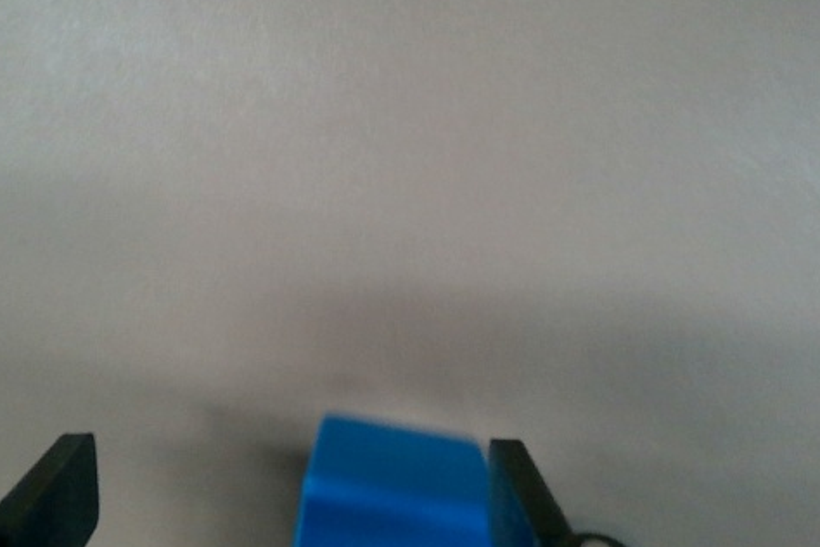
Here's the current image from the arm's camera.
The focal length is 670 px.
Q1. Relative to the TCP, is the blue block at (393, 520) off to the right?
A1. Yes

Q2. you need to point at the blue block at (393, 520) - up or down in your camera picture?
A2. down

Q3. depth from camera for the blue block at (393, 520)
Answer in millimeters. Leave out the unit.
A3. 164

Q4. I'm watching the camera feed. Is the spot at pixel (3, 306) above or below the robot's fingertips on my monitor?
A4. Above

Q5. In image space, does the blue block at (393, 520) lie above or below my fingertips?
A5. Below

